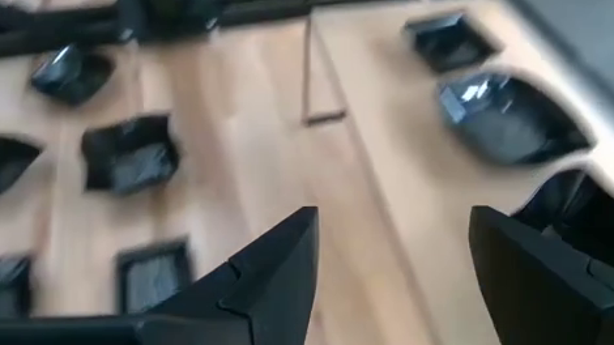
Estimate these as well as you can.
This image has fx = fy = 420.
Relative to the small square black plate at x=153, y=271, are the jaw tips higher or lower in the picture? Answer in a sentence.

The jaw tips are higher in the picture.

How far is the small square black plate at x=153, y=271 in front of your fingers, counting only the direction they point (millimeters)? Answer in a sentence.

Depth-wise, along the approach, the small square black plate at x=153, y=271 lies in front of the fingers by 210 millimeters.

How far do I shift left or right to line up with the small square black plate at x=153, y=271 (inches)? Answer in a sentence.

Seen from the wrist camera, the small square black plate at x=153, y=271 is offset from the fingertips by 7.6 inches to the left.

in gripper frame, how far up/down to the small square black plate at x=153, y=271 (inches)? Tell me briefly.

Shift 6.8 inches down.

